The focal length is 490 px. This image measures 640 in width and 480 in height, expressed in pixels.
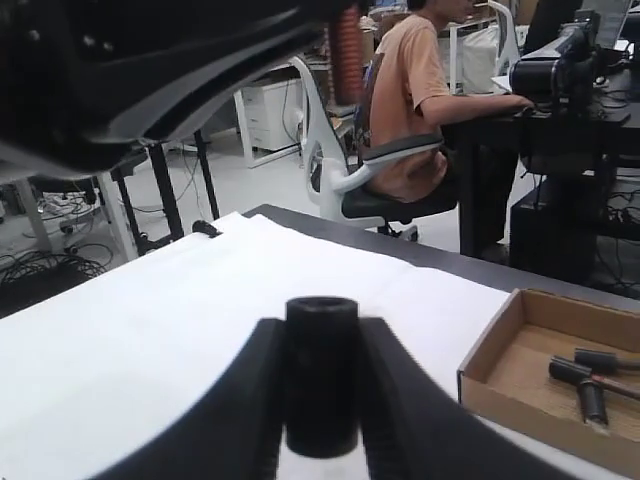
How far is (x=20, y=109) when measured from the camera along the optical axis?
0.111 m

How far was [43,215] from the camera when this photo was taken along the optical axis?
117.49 inches

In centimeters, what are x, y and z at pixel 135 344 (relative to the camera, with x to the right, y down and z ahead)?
(-22.4, 15.0, 59.1)

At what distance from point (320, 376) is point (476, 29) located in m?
4.485

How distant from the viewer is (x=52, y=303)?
0.706 meters

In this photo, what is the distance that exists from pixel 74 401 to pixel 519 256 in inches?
58.01

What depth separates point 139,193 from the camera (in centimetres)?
305.7

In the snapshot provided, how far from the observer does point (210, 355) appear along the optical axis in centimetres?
55.4

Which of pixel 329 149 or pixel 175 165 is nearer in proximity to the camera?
pixel 329 149

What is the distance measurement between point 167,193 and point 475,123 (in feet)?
4.813

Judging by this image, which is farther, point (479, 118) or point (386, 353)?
point (479, 118)

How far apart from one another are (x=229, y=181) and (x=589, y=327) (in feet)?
10.027

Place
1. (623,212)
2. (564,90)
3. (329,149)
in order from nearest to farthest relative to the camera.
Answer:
(564,90) < (329,149) < (623,212)

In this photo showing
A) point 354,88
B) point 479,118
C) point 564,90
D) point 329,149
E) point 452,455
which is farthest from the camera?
point 329,149

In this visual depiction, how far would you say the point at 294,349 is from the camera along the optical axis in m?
0.109

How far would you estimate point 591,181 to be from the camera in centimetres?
170.3

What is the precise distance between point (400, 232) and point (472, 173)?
59.2cm

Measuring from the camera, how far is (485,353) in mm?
466

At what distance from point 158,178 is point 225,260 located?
1600 millimetres

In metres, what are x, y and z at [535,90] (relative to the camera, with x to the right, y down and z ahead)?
(0.426, -0.257, 0.991)

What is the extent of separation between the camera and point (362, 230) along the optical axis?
82.6 cm

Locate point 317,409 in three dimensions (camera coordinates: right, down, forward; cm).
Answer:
(-0.1, 4.1, 10.7)

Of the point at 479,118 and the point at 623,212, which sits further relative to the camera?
the point at 623,212
